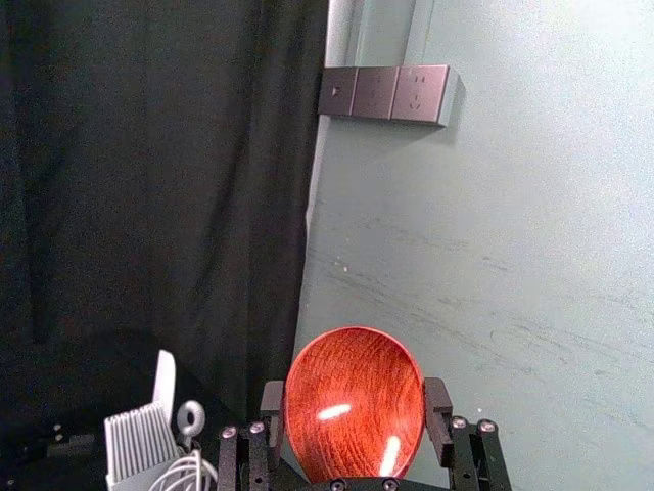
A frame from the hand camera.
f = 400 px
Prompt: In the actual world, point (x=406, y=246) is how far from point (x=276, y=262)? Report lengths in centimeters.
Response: approx. 28.3 cm

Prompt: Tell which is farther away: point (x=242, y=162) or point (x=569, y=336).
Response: point (x=242, y=162)

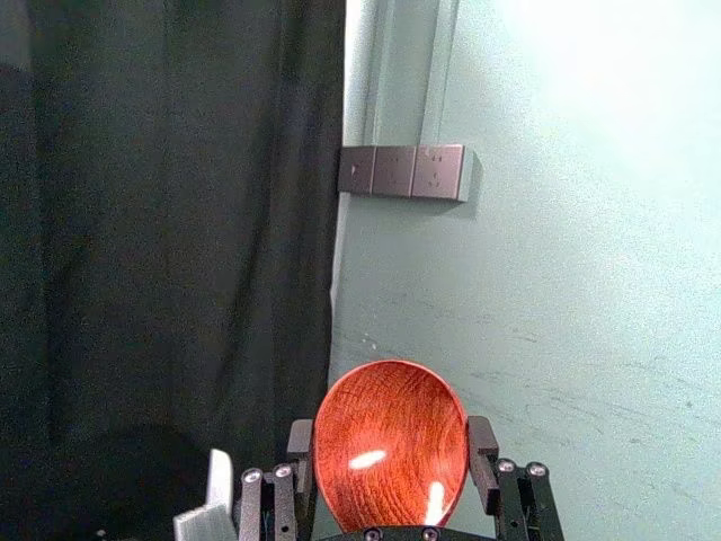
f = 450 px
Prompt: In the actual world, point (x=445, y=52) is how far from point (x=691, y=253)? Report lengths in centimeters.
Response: approx. 48.4 cm

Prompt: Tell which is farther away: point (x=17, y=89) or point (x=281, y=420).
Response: point (x=281, y=420)

